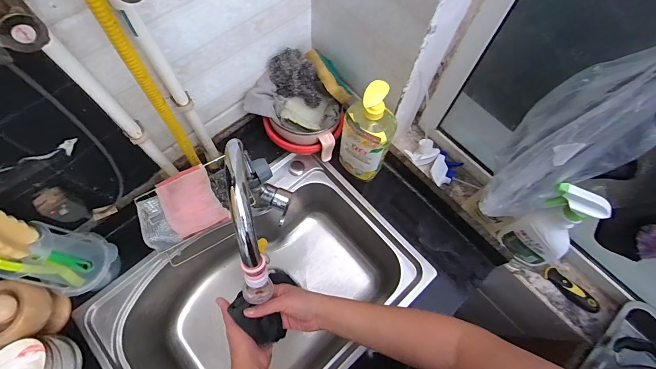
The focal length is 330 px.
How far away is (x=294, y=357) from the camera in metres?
0.792

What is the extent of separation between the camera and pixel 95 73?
1.460 feet

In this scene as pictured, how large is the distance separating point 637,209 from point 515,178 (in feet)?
0.639

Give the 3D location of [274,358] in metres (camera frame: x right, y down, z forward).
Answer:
(-0.126, 0.410, 0.784)

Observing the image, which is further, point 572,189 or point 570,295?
point 570,295

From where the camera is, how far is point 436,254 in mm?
962

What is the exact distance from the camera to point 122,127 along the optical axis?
0.509 metres

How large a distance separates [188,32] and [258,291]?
39.4 cm

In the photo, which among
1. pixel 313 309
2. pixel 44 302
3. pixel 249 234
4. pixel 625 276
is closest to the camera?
pixel 249 234

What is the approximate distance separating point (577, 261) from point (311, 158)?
23.37 inches

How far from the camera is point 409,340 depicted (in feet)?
1.429

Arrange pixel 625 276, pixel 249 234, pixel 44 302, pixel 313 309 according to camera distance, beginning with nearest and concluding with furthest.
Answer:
pixel 249 234 → pixel 313 309 → pixel 44 302 → pixel 625 276

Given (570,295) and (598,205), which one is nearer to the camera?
(598,205)

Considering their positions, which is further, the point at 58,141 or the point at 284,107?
the point at 284,107

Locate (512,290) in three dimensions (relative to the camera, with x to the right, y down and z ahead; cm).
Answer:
(40.8, 23.4, 73.3)

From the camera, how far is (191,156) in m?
0.617

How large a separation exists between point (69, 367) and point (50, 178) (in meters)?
0.307

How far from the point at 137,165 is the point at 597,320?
95.6 centimetres

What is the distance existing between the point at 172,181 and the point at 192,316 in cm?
40.0

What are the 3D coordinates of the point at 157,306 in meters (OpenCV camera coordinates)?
(-0.391, 0.280, 0.762)

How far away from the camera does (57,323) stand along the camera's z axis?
60.4 centimetres

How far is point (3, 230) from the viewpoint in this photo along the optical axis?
0.451 m

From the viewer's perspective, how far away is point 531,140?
20.36 inches
